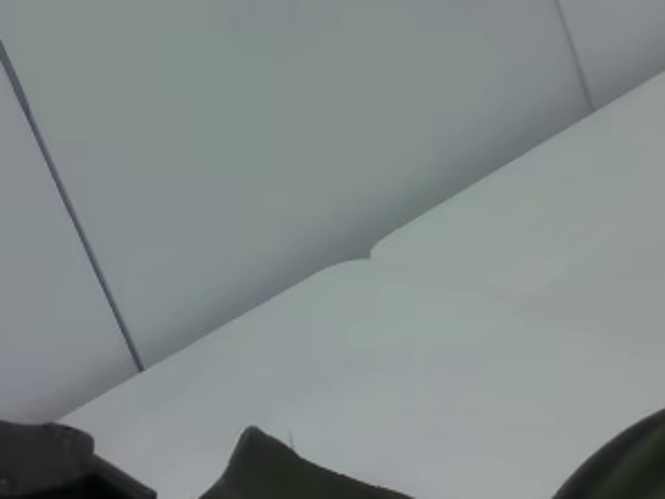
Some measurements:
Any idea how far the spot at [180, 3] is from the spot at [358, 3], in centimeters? 12.7 cm
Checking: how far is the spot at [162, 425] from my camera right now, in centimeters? 76.6 cm
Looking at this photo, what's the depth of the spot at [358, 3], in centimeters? 89.6 cm
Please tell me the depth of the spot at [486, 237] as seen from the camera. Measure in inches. 33.2 in
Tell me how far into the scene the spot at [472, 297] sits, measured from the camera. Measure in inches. 30.4 in
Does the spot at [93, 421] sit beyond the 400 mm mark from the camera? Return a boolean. true
